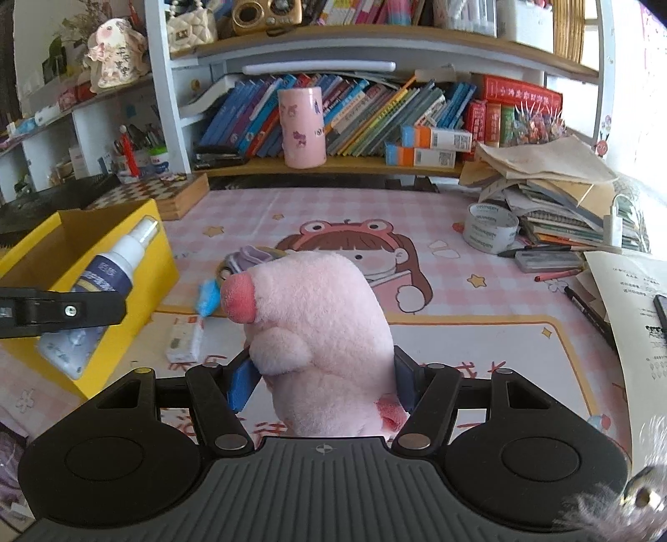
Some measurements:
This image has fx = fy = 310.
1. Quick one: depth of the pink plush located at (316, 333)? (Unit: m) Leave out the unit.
0.111
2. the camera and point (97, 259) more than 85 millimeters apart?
yes
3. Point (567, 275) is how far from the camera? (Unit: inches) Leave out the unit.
13.4
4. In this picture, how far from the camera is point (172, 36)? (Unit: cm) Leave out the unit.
44.3
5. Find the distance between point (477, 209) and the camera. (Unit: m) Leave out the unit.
0.423
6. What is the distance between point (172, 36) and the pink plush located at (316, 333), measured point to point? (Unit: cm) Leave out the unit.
69.2
